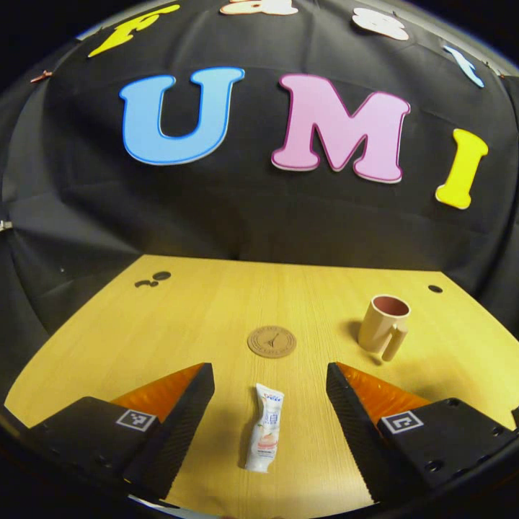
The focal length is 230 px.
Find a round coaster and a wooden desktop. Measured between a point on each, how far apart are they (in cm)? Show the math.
Round coaster: at (272, 342), depth ~ 40.2 cm
Wooden desktop: at (187, 317), depth ~ 43.7 cm
Difference in the image plane ~ 17.7 cm
Depth difference = 43.7 - 40.2 = 3.5 cm
Distance = sqrt(difference in the image plane**2 + depth difference**2) = sqrt(17.7**2 + 3.5**2) = 18.0 cm
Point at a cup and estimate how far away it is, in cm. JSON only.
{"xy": [384, 326], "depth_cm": 35.5}
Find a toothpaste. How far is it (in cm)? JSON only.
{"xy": [264, 428], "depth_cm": 21.6}
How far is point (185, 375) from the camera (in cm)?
11.9
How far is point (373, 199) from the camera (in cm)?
56.6
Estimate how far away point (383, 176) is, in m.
0.522
